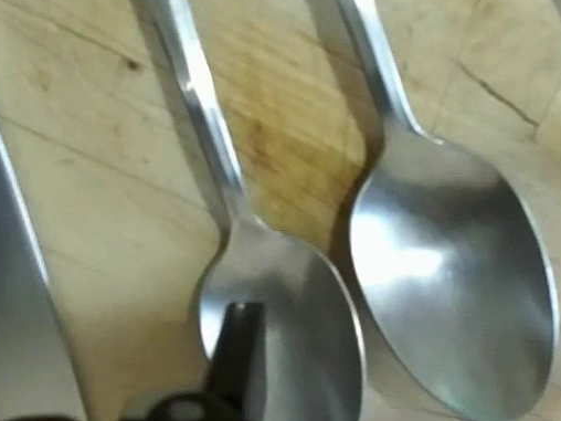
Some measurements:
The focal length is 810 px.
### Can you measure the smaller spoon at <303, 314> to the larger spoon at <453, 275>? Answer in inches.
1.4

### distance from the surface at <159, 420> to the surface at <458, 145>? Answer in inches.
4.0

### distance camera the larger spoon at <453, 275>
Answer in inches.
7.0

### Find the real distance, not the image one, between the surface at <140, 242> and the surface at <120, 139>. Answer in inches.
0.9

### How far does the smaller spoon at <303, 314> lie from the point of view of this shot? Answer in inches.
7.3

